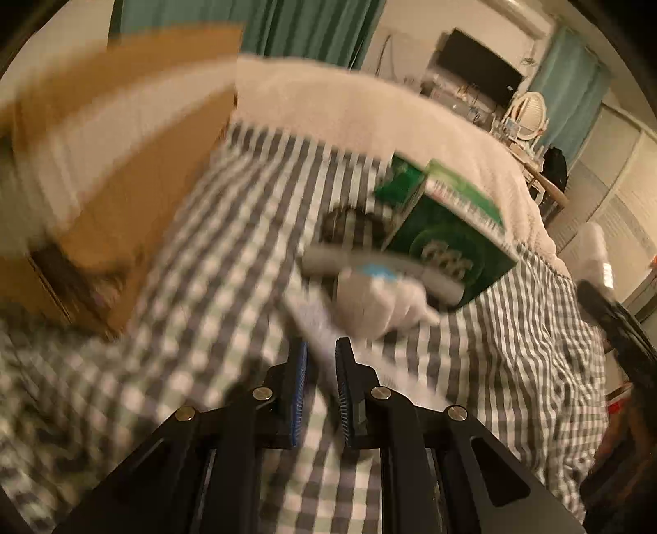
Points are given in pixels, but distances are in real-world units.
Between pixel x=209, y=181 and pixel x=129, y=185, the distance is 5.2 inches.
Between pixel x=412, y=124 and pixel x=504, y=395, the distance is 15.5 inches.
Between pixel x=305, y=305 and pixel x=429, y=289, the distance is 3.6 inches.
